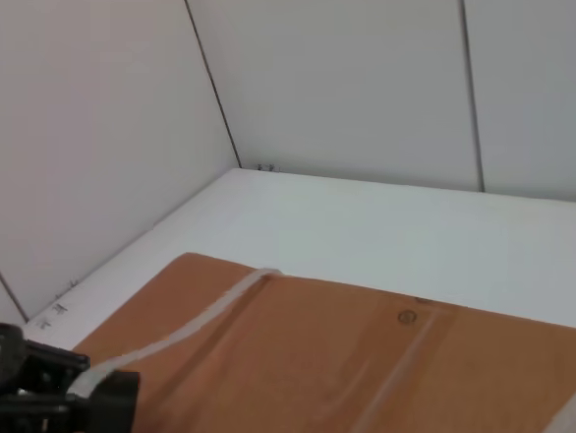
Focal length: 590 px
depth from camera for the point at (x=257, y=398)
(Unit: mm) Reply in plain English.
Around 493mm.
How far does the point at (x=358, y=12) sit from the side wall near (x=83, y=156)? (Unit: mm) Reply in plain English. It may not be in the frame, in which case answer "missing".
396mm or so.
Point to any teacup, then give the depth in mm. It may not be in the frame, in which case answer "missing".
missing
